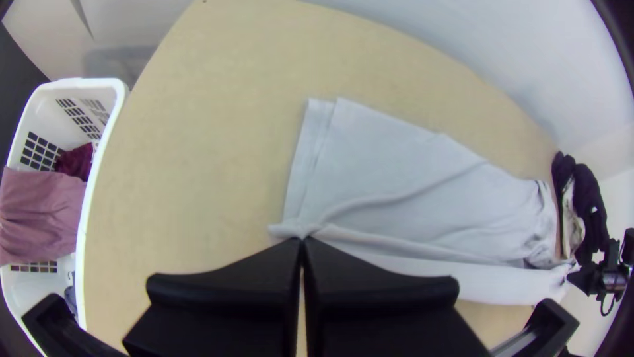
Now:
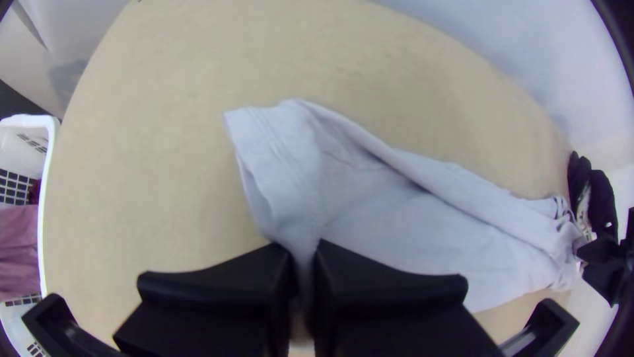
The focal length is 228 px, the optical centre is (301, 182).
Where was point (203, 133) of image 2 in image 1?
[276, 99]
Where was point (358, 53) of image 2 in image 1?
[375, 61]
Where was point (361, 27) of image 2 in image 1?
[377, 44]
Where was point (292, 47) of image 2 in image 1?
[332, 54]
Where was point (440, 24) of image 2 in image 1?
[434, 43]
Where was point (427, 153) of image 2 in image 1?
[422, 127]
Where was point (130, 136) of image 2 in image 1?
[215, 96]
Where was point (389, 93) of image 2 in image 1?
[396, 88]
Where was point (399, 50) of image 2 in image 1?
[403, 61]
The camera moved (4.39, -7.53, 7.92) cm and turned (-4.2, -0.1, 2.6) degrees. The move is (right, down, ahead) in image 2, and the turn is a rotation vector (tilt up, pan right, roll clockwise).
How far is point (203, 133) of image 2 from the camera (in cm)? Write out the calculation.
Same point in image 1: (276, 99)
Lens distortion: too large to triangulate
Depth ≈ 16.6 cm
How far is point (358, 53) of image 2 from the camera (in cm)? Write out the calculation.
Same point in image 1: (375, 61)
Lens distortion: too large to triangulate
Depth ≈ 19.8 cm
